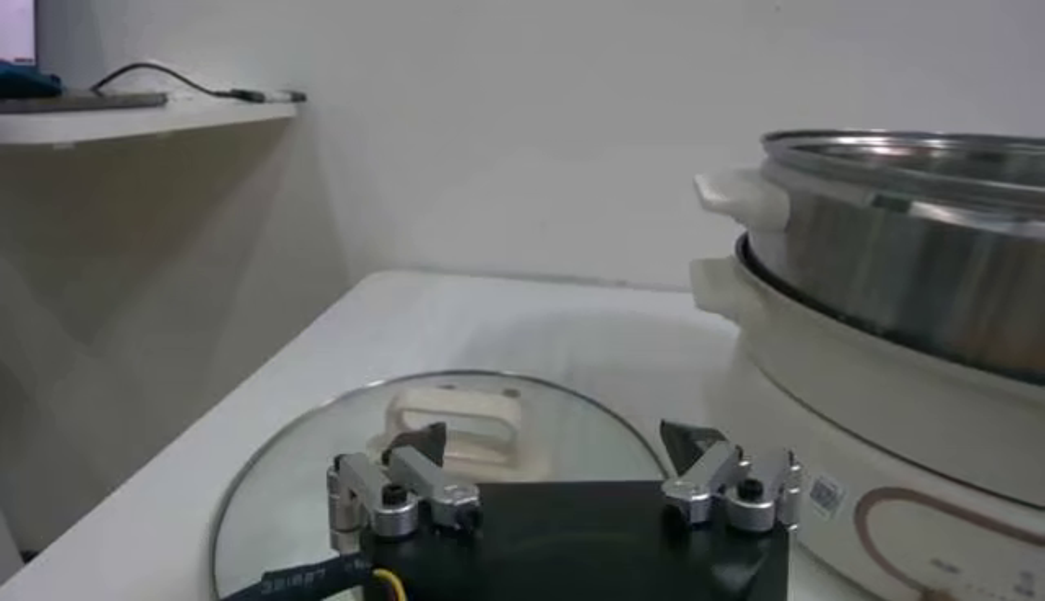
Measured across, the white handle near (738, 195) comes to 4.5 cm.
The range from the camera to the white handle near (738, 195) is 29.7 cm.
